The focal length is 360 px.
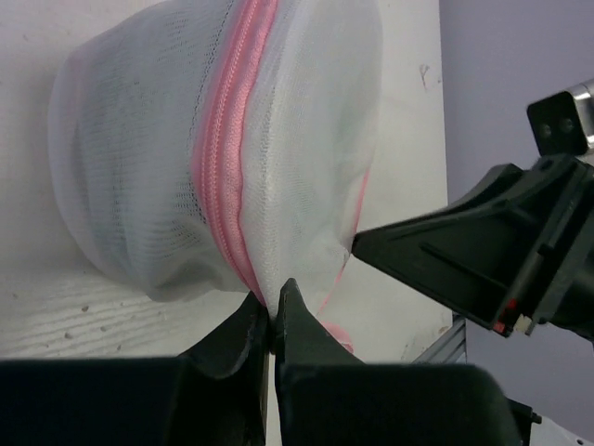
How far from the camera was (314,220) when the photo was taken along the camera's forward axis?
0.15 m

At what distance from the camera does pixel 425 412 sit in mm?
32

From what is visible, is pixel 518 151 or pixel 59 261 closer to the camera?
pixel 59 261

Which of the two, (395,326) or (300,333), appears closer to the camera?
(300,333)

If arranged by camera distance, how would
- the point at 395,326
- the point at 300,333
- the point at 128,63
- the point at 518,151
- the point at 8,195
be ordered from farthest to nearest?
the point at 518,151 > the point at 395,326 > the point at 8,195 > the point at 128,63 > the point at 300,333

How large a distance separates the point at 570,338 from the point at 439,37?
574mm

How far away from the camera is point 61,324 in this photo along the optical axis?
18.6cm

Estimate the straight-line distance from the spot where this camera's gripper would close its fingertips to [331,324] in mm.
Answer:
239

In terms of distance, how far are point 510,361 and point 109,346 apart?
0.71m

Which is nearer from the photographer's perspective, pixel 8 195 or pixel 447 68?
pixel 8 195

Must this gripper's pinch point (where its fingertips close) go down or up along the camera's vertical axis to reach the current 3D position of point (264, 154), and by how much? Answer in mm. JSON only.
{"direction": "up", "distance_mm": 43}

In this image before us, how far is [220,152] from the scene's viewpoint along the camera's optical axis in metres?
0.10

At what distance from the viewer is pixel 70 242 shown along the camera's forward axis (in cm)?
18.9

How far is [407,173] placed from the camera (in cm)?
52.7

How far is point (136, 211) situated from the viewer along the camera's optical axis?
0.13 metres

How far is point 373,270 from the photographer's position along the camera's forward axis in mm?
443

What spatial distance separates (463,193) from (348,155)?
1.893ft

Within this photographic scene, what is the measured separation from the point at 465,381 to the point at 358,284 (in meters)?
0.39

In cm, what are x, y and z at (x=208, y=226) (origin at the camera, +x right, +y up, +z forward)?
(-2.8, 0.0, 10.7)

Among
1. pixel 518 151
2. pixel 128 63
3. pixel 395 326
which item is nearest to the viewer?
pixel 128 63

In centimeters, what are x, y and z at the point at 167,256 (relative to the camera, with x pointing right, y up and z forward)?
(-5.0, -1.1, 13.3)

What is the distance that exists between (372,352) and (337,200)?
0.31m

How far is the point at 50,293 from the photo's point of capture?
0.599 feet

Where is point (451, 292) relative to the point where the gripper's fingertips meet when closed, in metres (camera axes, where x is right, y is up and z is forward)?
(0.088, -0.011, 0.045)

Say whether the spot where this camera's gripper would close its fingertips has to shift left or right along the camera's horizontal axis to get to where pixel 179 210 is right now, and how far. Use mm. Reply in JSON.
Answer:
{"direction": "left", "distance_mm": 30}

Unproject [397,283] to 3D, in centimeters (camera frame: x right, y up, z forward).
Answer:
(13.0, -7.9, 49.5)

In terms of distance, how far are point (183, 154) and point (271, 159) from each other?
2.8 cm
